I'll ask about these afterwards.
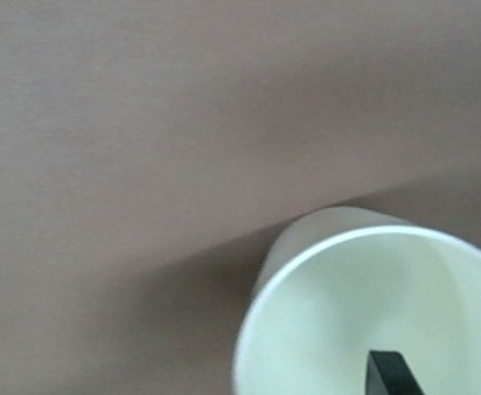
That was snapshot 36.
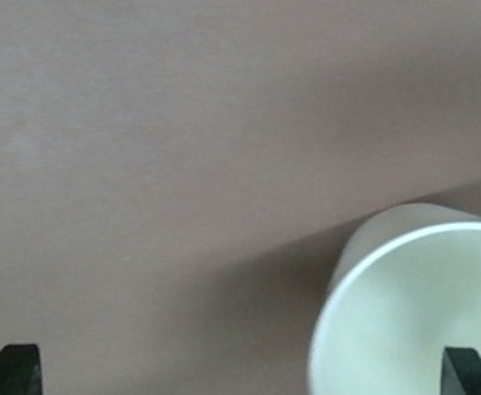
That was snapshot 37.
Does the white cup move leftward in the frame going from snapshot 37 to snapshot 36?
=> yes
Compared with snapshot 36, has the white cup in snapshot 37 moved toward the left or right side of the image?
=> right
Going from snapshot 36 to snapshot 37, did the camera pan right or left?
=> left
